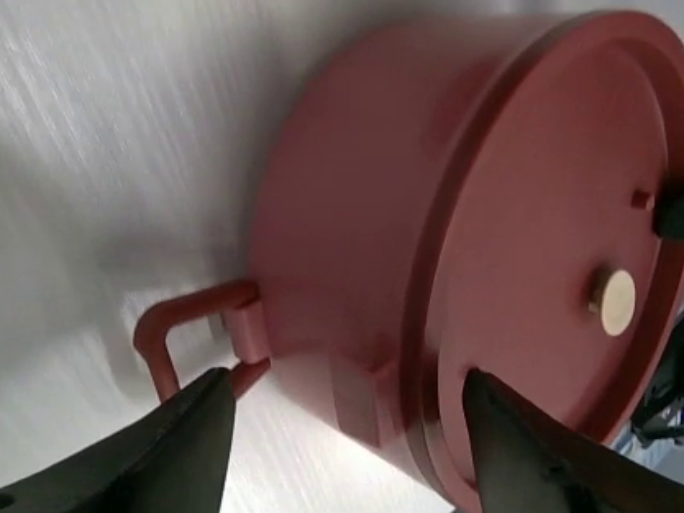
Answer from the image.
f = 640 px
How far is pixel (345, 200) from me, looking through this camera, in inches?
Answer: The camera is 5.9 inches from pixel (345, 200).
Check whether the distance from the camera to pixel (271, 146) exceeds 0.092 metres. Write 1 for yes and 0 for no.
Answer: 1
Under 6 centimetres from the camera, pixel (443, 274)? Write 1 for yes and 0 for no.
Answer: 0
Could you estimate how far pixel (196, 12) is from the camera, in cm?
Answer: About 16.0 centimetres.
